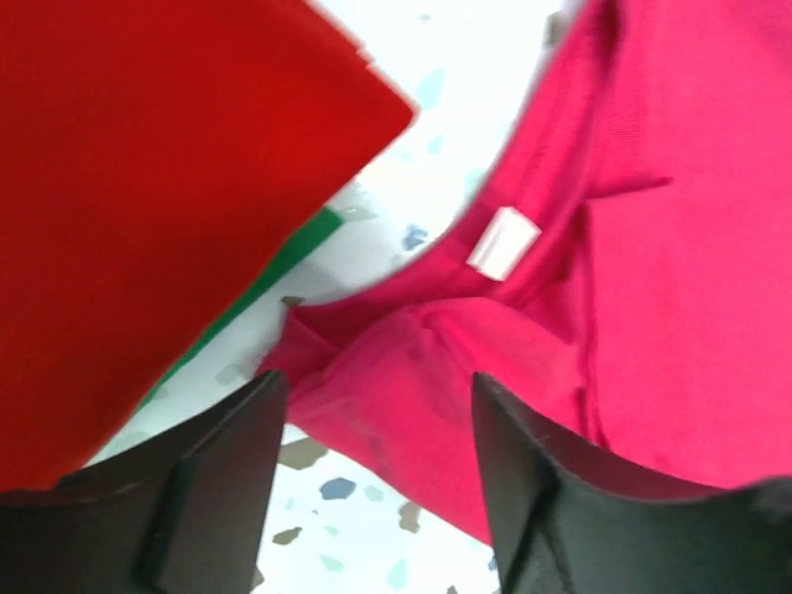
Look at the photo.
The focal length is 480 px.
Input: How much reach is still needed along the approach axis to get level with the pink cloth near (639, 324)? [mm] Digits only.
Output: 58
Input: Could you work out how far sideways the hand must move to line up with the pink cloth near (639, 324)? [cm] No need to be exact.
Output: right: 12
